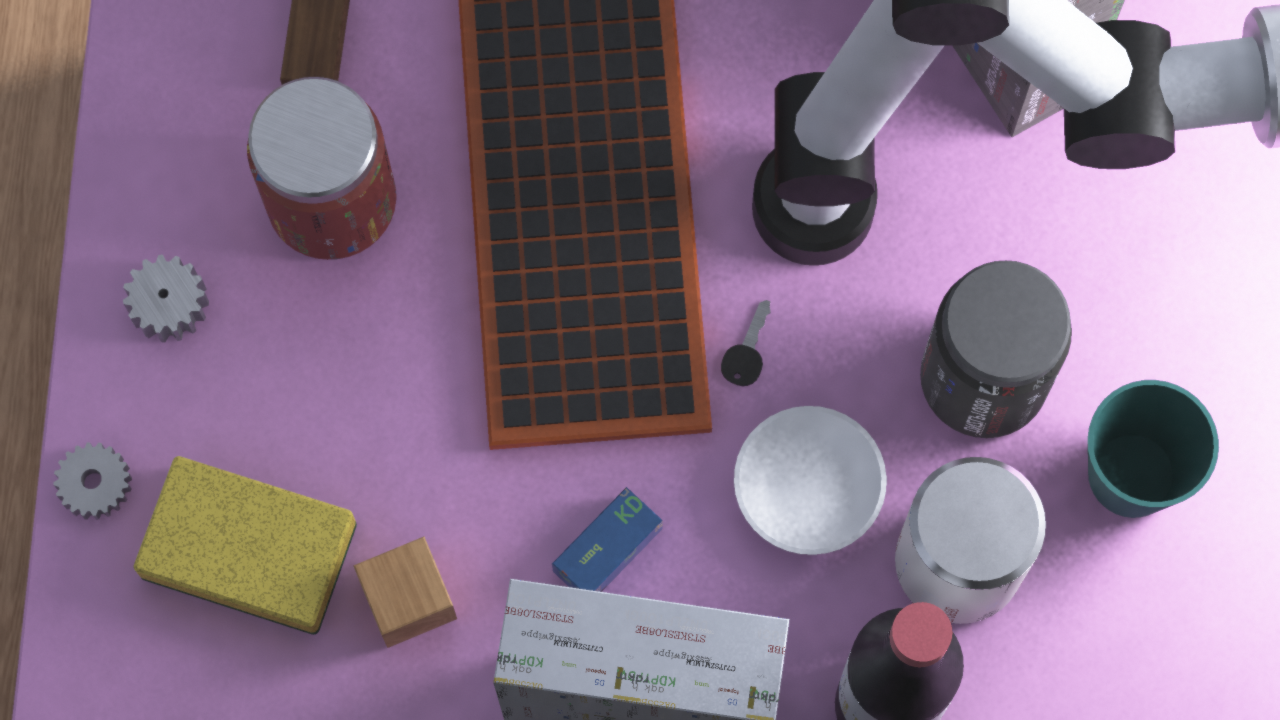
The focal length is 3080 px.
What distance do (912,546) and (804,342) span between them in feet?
0.597

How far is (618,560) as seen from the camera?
1.755 metres

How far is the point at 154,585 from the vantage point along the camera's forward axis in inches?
69.96

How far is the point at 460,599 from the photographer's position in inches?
69.87

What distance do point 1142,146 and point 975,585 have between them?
270 mm

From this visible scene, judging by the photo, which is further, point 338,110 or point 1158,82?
point 338,110

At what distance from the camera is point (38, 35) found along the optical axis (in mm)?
2812

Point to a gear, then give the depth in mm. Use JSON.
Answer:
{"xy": [165, 298], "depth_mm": 1801}

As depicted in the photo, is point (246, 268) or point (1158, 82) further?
point (246, 268)

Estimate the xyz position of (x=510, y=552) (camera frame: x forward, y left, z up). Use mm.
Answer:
(1782, 75, -111)

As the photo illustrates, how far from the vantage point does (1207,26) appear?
6.127 feet

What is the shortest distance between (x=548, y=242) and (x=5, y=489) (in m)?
1.035

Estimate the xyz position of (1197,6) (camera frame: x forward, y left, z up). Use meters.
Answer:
(1.871, -0.339, 0.215)

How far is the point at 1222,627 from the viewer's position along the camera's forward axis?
177.0cm

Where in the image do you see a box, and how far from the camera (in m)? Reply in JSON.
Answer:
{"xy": [608, 543], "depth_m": 1.758}

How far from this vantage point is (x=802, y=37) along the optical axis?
1866 millimetres

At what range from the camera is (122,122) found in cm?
185.2

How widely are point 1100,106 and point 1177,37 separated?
0.355 m

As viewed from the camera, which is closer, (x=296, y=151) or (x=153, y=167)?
(x=296, y=151)
